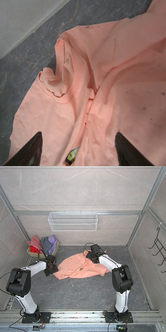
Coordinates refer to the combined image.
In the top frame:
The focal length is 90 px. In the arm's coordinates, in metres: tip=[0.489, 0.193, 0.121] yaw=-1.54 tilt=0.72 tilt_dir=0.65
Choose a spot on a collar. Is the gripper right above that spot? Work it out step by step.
Collar: pixel (67, 71)
Where the gripper would land: (100, 115)
Gap right in the image ≈ -0.076 m
Gap up in the image ≈ 0.087 m
Image right, in the arm's axes = (cos(yaw), sin(yaw)) = (cos(-1.54), sin(-1.54)) = (0.031, -1.000)
Image up, in the arm's axes = (-sin(yaw), cos(yaw)) = (1.000, 0.031)
Move = gap right · image right + gap up · image up = -0.076 · (0.031, -1.000) + 0.087 · (1.000, 0.031) = (0.085, 0.079) m
Goal = tip + move = (0.489, 0.193) + (0.085, 0.079) = (0.574, 0.272) m
Length of the move = √(0.085² + 0.079²) = 0.116 m
Lined up (within 0.02 m)? 0.116 ≥ 0.02, so no
